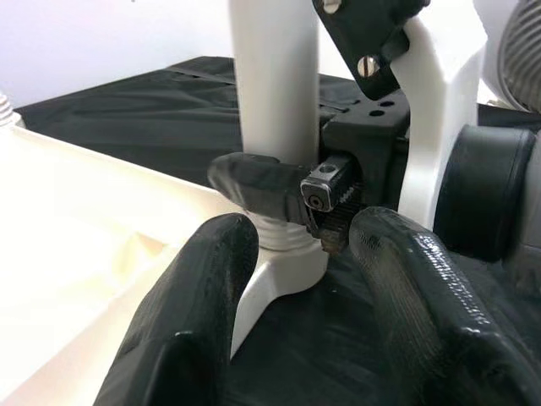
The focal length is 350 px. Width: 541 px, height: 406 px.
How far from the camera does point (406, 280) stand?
65 mm

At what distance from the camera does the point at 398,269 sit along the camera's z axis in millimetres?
69

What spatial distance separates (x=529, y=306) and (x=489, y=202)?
0.131 m

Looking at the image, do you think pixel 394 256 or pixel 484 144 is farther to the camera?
pixel 484 144

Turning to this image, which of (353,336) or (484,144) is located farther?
(353,336)

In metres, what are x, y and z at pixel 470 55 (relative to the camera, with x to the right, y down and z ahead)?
(0.061, -0.045, 0.102)

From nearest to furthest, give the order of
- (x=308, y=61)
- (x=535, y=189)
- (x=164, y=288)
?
(x=164, y=288) → (x=535, y=189) → (x=308, y=61)

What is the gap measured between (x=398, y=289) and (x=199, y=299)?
0.039 m

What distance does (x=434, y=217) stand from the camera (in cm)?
11.0

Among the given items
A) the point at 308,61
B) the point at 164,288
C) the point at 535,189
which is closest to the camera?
the point at 164,288

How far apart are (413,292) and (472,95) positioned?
0.085 meters

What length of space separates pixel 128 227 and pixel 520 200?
0.209 metres

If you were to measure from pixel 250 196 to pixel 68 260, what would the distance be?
0.453 ft

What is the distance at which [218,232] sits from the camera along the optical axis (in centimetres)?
8.2

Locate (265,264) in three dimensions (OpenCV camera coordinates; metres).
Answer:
(-0.002, 0.031, 0.173)

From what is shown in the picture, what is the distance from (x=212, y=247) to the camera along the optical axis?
0.245 feet

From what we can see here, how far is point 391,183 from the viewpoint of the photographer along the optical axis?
11.7 cm

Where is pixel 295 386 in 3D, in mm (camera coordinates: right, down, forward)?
(12, 84, 154)

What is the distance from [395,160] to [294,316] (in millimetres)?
108

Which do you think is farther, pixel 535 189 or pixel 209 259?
pixel 535 189

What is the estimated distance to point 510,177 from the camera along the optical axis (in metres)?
0.100

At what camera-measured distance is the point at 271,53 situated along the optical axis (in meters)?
0.136

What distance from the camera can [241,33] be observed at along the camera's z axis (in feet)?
0.452
